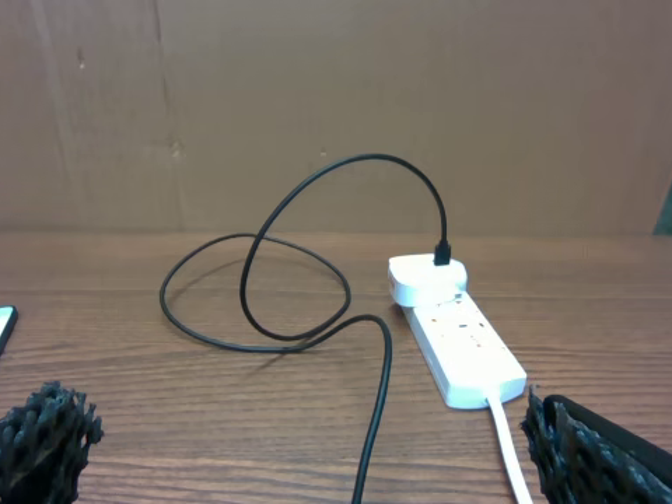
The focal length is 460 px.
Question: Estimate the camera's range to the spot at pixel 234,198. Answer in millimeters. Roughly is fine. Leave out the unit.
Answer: 611

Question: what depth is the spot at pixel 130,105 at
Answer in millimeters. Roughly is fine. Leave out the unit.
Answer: 555

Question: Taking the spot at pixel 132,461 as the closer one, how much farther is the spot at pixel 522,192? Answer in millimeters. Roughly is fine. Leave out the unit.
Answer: 324

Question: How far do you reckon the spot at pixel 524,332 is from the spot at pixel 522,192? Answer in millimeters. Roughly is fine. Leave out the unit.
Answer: 249

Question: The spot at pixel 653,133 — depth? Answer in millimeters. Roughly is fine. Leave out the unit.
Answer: 583

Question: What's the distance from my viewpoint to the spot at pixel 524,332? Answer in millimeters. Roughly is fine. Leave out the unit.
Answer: 434

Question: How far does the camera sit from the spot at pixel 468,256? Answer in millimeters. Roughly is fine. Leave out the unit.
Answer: 574

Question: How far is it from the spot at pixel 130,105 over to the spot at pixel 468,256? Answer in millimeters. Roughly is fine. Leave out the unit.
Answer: 462

